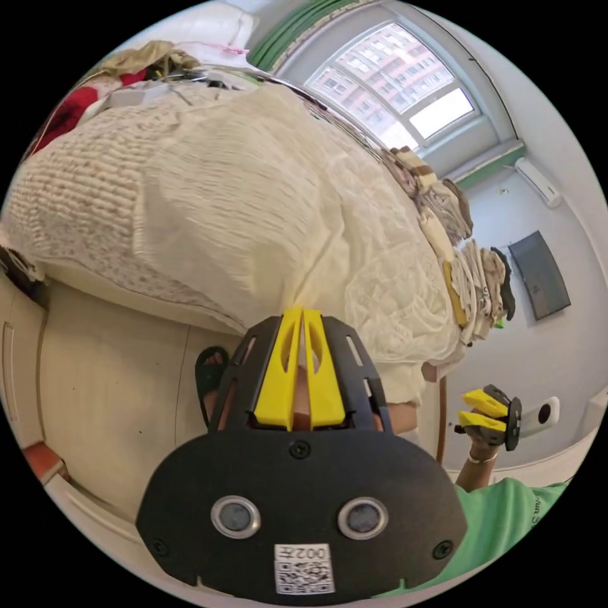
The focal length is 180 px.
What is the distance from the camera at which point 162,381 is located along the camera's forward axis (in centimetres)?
48.6

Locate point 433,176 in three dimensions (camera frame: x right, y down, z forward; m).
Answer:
(0.829, -0.867, 0.800)

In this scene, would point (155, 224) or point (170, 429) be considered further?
point (170, 429)

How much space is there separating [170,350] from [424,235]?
1.130m

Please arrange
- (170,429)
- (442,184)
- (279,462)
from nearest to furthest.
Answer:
(279,462) < (170,429) < (442,184)

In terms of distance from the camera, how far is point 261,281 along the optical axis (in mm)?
142

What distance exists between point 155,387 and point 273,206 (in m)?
0.715

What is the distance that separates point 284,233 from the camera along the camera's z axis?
127mm

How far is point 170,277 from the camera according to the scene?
7.13 inches

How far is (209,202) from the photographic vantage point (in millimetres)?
110

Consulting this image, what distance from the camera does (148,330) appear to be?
50.6 centimetres

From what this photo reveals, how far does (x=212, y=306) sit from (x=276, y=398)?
0.234m

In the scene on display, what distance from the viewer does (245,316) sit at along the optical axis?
0.583ft

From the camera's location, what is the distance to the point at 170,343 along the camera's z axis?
537 millimetres

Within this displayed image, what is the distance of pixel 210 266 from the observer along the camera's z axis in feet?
0.446

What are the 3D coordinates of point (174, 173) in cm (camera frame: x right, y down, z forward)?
(-11.1, -11.3, 9.8)

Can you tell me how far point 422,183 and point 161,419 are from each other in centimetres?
170.5

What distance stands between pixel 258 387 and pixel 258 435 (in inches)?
0.91

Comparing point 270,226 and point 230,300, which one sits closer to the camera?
point 270,226

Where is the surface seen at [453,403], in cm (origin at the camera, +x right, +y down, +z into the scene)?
(186.5, 120.0, 162.6)

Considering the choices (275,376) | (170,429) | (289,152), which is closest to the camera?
(275,376)

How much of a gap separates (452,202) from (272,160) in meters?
1.096

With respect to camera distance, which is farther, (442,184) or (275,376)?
(442,184)
